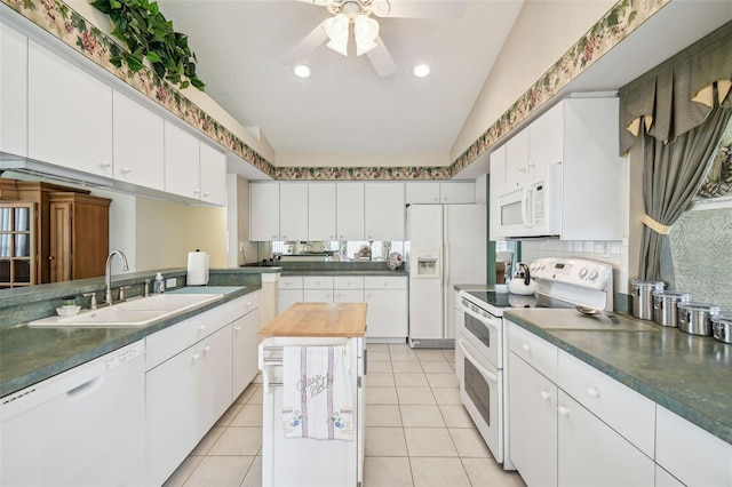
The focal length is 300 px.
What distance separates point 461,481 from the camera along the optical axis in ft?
5.68

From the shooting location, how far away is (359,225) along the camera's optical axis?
4375 millimetres

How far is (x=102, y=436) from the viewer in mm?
1213

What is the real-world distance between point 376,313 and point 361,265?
0.81 metres

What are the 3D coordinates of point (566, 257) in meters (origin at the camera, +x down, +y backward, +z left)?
(0.10, -2.11, -1.39)

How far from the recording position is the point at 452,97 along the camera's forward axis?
10.6 ft

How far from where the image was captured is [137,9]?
1664 mm

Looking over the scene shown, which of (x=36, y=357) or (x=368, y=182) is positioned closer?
(x=36, y=357)

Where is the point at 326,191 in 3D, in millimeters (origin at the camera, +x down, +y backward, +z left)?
(-750, -4387, 569)

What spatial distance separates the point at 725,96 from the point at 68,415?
2772 millimetres

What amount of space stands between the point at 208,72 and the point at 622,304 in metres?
3.70

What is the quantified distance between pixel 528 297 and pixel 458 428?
109cm

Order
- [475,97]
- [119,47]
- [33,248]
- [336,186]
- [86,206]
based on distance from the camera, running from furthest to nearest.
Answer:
[336,186] > [475,97] > [86,206] > [33,248] > [119,47]

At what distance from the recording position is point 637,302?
1562 millimetres

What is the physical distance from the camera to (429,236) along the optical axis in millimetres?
3900

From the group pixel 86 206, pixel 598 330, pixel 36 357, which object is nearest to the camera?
pixel 36 357

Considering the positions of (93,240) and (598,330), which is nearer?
(598,330)

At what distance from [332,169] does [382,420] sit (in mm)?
3235

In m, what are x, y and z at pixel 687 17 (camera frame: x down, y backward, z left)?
(-0.86, -1.16, -1.23)

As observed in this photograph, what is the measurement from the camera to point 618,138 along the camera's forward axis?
1756mm

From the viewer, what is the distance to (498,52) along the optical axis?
2.65m

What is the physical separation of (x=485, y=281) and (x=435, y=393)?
5.52ft

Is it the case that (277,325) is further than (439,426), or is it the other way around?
(439,426)
